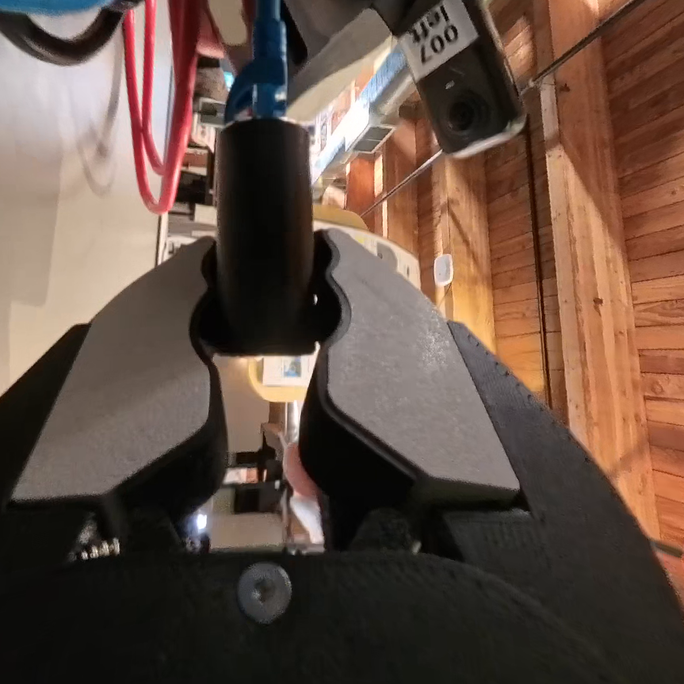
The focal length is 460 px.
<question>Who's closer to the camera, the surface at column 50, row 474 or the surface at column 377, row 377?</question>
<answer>the surface at column 50, row 474</answer>
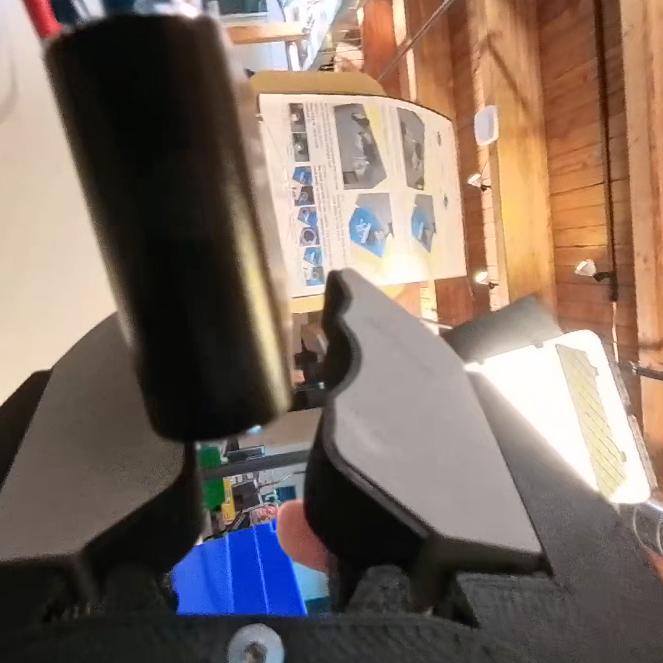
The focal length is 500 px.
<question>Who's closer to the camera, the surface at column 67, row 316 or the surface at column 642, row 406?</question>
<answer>the surface at column 67, row 316</answer>
